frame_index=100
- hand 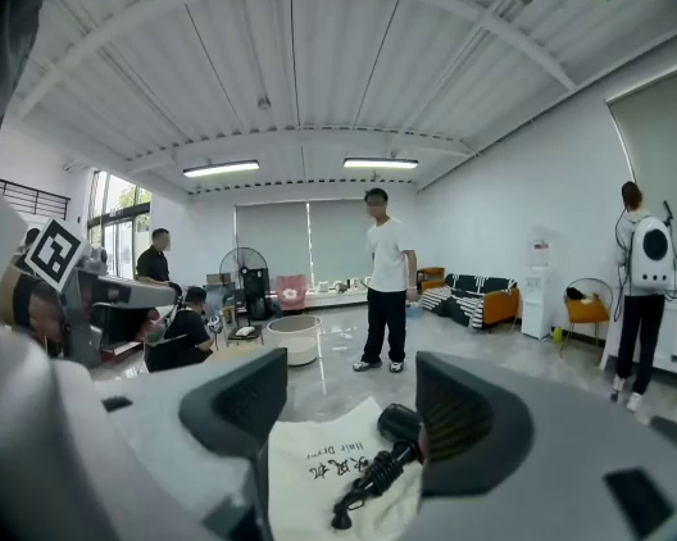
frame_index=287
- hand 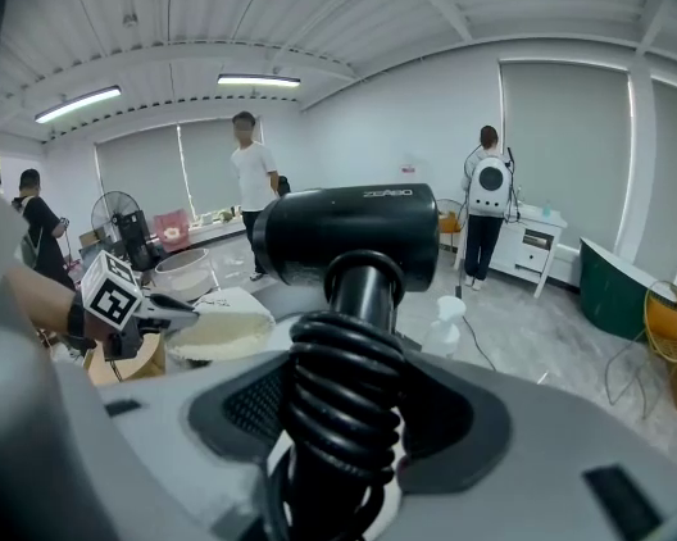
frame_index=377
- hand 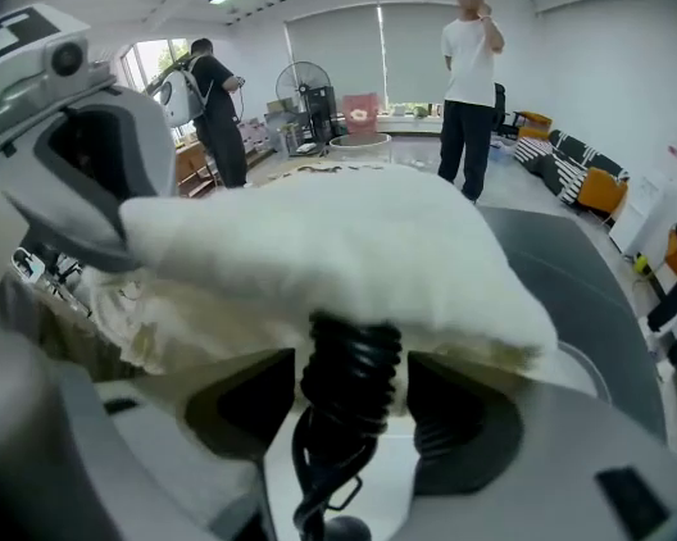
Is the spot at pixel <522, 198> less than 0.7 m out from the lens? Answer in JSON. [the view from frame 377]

{"answer": false}

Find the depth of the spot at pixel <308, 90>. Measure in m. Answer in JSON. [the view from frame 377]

{"answer_m": 2.24}

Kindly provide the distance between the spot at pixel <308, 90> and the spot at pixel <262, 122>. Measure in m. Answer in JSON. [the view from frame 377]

{"answer_m": 1.74}

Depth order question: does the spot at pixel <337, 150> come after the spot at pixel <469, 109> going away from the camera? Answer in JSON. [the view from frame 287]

{"answer": true}

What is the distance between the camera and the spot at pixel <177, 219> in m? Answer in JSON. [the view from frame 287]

{"answer_m": 3.01}

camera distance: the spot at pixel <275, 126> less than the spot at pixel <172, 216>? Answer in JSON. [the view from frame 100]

{"answer": true}

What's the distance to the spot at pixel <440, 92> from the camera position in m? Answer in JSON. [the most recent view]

{"answer_m": 2.40}

